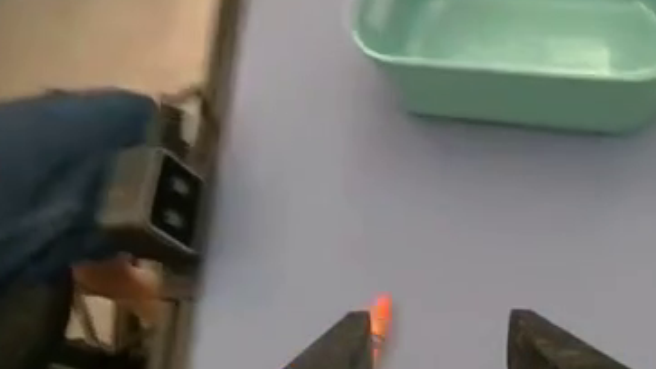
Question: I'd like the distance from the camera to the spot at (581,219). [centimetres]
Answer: Roughly 26.6 centimetres from the viewpoint.

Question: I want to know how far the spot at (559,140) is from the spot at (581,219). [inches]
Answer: Somewhere around 1.8 inches.

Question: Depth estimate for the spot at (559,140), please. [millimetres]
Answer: Maybe 289 millimetres.

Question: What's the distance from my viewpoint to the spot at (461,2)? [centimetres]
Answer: The spot at (461,2) sits about 34.5 centimetres away.

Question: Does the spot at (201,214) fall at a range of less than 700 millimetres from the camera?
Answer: Yep.

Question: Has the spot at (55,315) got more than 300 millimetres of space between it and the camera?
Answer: Yep.

